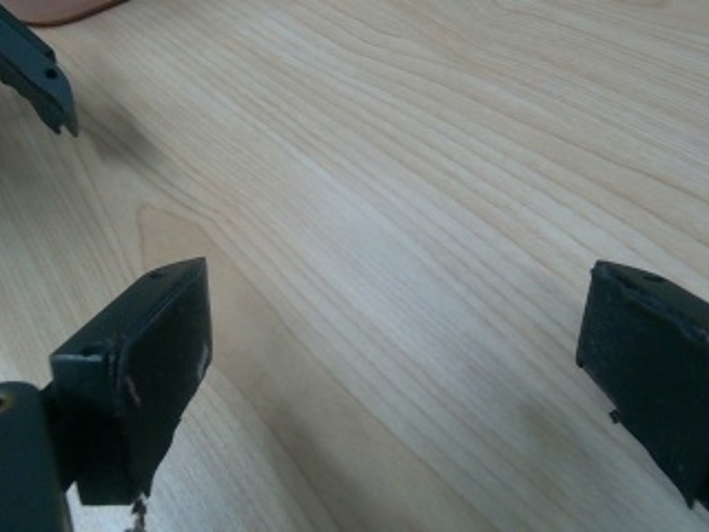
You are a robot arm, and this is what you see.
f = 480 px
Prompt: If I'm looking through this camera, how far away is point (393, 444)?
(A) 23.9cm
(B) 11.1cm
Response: B

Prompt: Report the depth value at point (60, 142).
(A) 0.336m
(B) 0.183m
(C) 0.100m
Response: B

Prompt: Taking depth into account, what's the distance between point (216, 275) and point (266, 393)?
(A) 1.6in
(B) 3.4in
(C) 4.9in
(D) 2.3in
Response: A

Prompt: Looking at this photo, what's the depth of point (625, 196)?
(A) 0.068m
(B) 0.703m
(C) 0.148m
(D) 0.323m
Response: C

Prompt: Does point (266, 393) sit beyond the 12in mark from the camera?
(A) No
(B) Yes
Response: A

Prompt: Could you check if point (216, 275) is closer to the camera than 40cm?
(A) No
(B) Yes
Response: B

